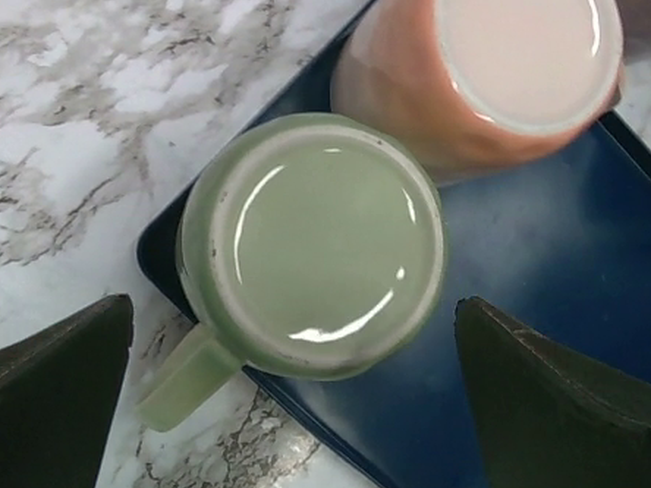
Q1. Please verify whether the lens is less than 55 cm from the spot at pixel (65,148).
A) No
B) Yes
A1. B

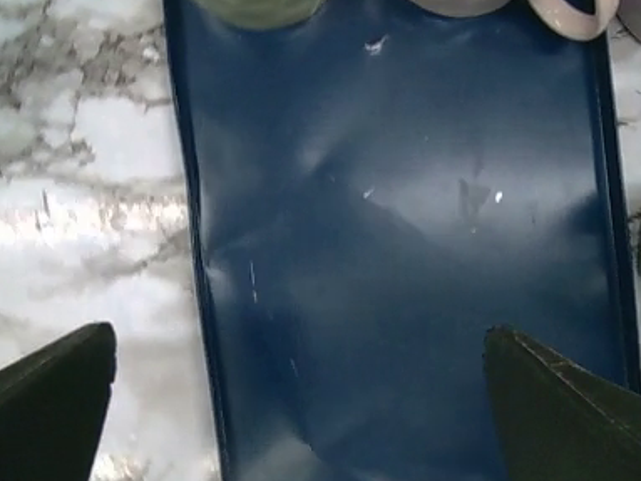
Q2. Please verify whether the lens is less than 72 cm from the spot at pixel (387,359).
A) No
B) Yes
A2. B

